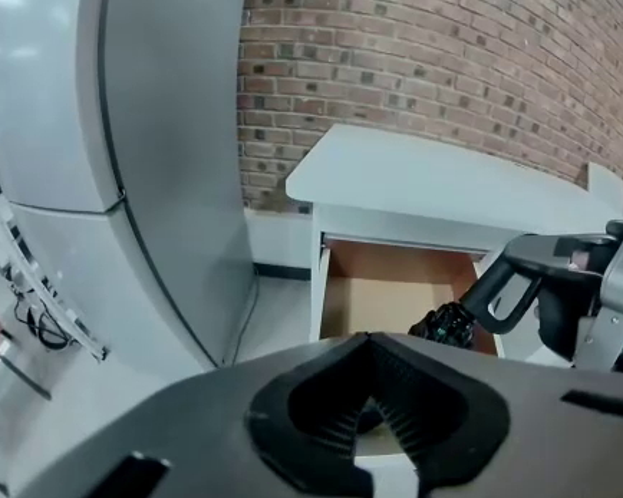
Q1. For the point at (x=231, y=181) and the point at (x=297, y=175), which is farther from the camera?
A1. The point at (x=231, y=181).

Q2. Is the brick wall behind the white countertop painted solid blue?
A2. No, it is reddish-brown and tan.

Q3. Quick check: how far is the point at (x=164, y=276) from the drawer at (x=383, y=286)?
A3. 47.9 cm.

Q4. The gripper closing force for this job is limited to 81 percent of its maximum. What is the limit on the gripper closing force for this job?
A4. 81 percent of its maximum.

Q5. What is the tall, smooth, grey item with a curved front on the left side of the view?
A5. It appears to be a refrigerator.

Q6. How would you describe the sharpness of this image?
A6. The image is somewhat soft, with the nearest gripper parts noticeably blurred.

